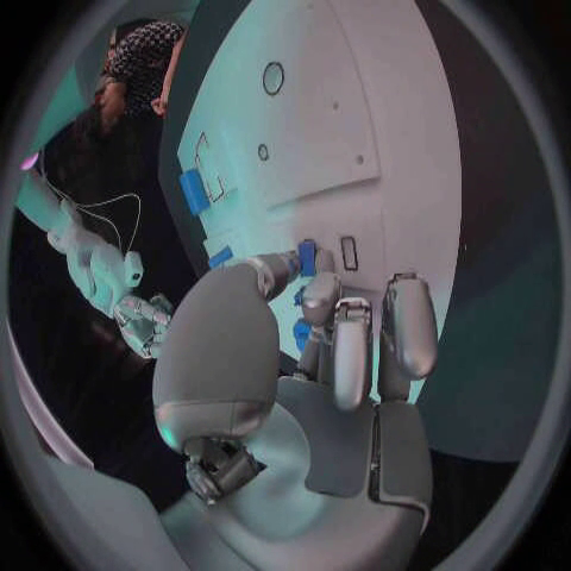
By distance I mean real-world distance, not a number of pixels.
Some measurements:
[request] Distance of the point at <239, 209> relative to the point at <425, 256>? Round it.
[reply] I get 20 centimetres.
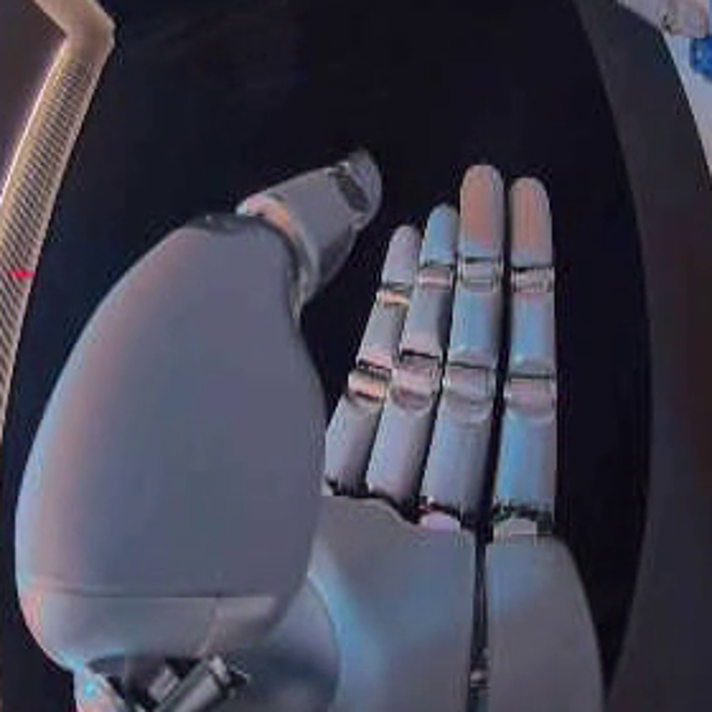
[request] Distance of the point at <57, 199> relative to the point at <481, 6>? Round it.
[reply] I get 161 centimetres.
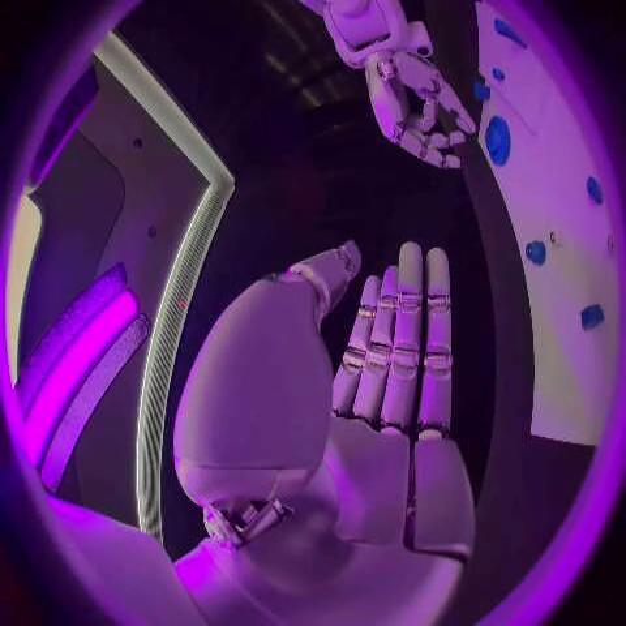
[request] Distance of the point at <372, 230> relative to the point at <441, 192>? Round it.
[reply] I get 40 centimetres.
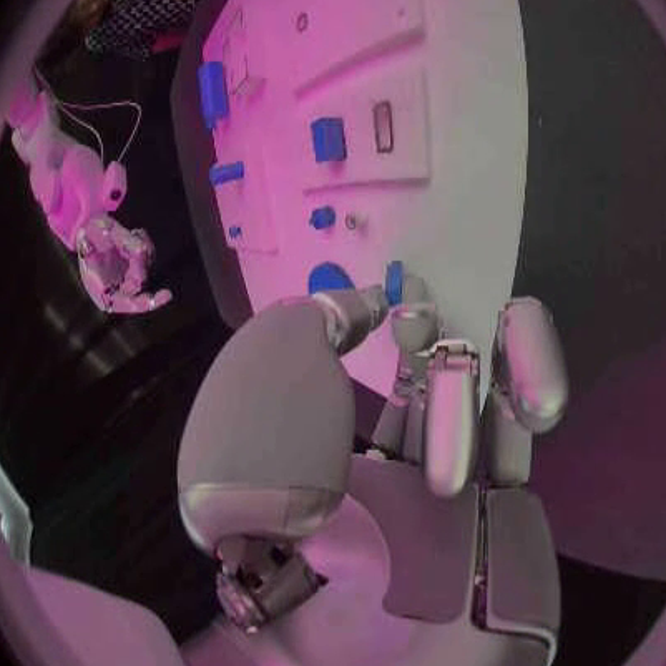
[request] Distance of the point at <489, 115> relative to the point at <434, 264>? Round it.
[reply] I get 8 centimetres.
